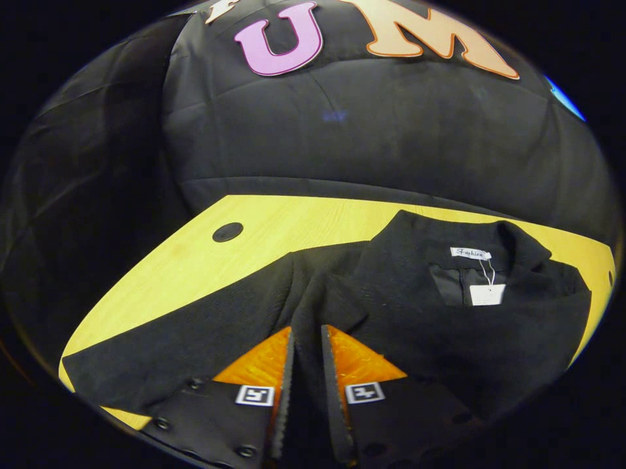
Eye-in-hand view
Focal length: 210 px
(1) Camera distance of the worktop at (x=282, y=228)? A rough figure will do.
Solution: It's 278 mm away.
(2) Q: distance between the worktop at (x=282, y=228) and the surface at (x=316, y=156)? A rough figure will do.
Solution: My estimate is 305 mm.
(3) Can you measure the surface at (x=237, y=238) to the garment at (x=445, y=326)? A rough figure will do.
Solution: Approximately 256 mm.
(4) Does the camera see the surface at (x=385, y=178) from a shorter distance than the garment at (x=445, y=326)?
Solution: no
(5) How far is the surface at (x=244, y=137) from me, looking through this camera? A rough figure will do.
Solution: The surface at (x=244, y=137) sits about 549 mm away.
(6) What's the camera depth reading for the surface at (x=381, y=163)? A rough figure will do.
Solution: That's 427 mm.
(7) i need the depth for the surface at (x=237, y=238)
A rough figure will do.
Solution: About 268 mm.
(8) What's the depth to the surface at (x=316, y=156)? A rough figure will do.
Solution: Its depth is about 495 mm.
